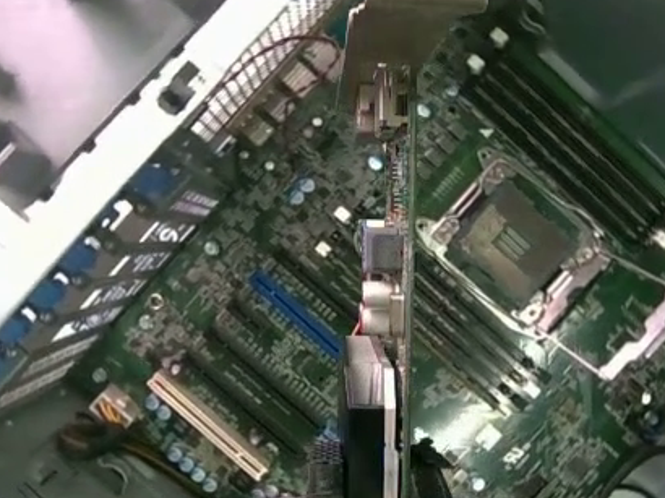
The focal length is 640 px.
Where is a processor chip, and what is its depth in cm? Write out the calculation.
Position in the image: (510, 249)
Endpoints: (473, 213), (547, 280)
Size in the image = √((547 − 473)² + (280 − 213)²) = 100 px
Real size ≈ 6.0 cm
Depth = focal length × real size ÷ size in the image = 640 × 6.0 ÷ 100 = 38.4 cm
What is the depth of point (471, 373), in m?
0.379
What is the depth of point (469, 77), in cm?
37.2
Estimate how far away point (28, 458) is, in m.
0.295
